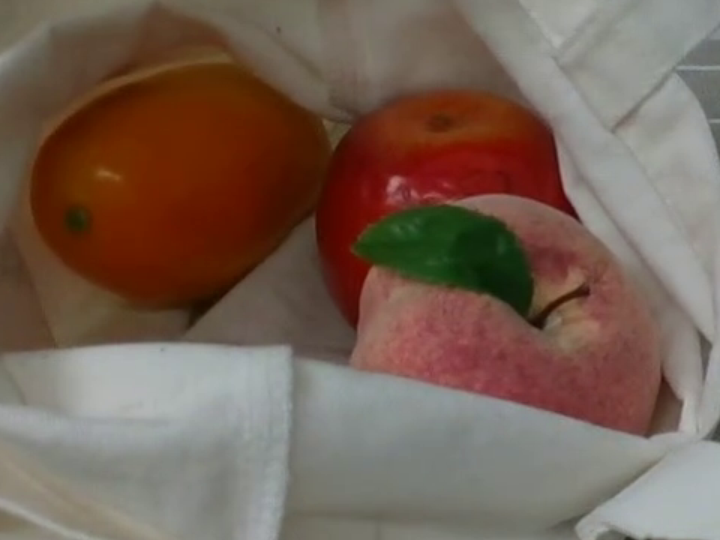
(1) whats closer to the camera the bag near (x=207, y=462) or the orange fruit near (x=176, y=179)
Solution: bag
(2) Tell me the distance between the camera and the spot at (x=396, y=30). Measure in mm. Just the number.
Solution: 343
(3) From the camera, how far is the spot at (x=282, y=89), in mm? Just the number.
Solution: 358
